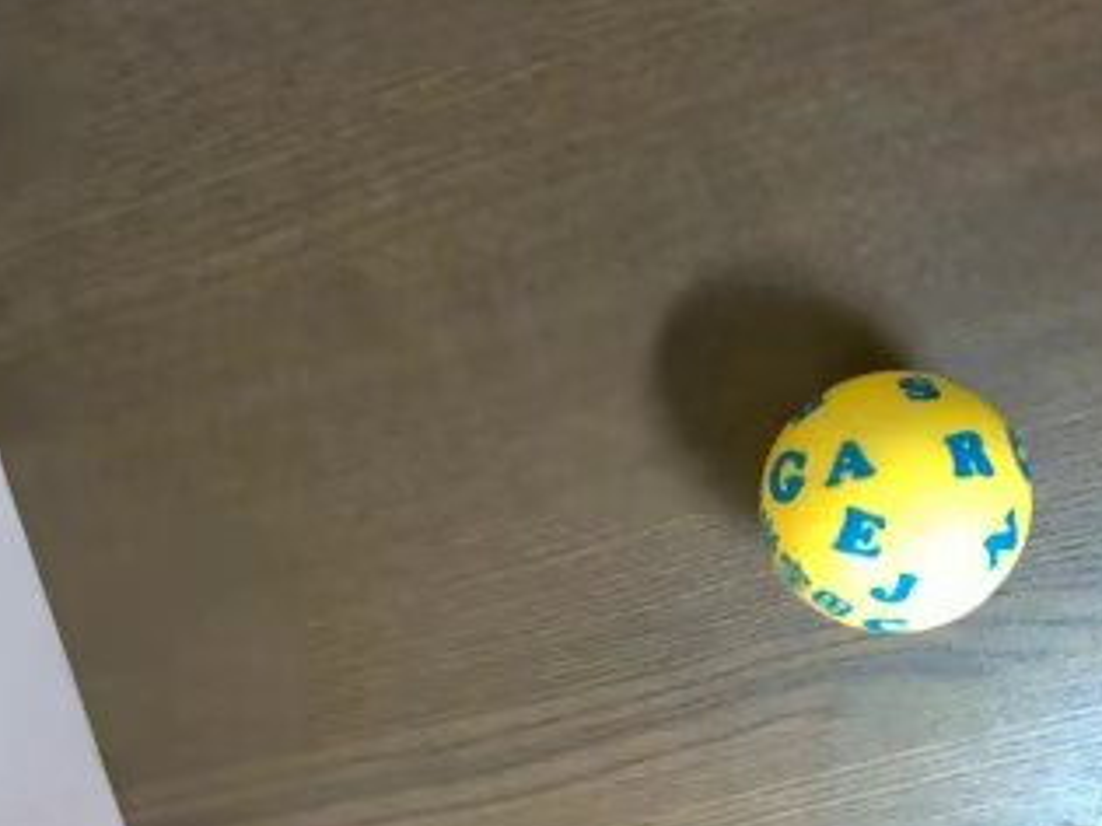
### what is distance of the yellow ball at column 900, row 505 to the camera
26.1 cm

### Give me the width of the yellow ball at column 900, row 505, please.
6.2 cm

